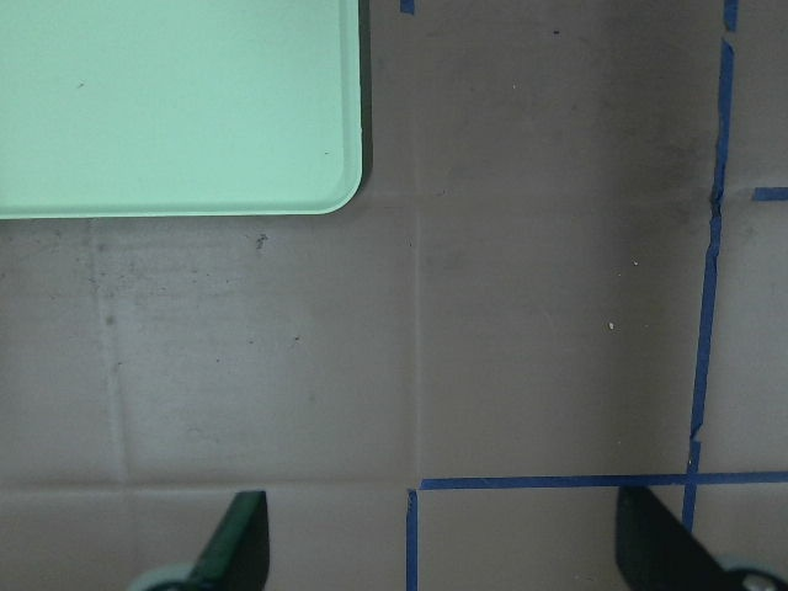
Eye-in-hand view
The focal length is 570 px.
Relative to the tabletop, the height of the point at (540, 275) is 0.0 centimetres.
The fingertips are 29.7 centimetres off the tabletop.
